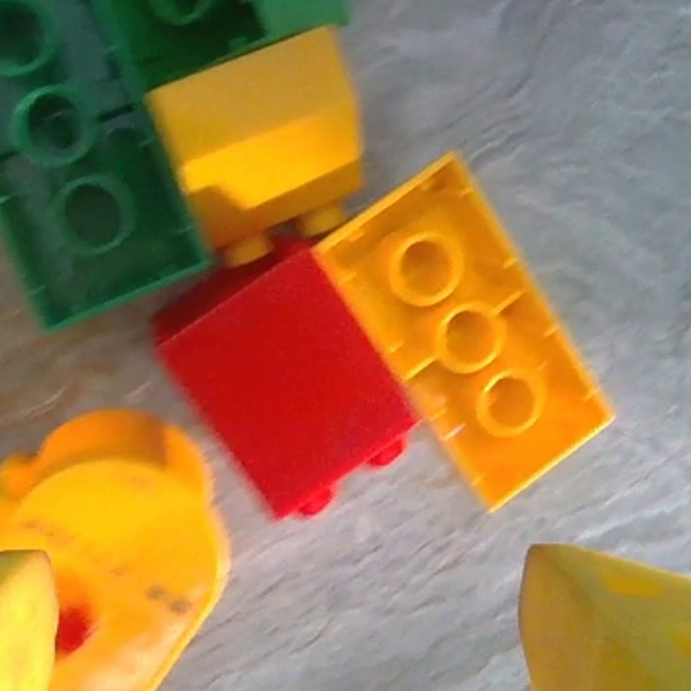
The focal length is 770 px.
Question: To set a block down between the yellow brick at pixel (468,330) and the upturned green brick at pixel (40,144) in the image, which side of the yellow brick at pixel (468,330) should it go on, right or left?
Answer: left

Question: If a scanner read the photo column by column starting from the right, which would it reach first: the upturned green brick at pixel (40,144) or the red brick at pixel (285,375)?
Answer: the red brick

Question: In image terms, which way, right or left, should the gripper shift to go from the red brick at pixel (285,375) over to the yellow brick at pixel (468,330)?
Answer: right

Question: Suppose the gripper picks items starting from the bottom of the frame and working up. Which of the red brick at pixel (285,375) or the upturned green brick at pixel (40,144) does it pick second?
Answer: the upturned green brick

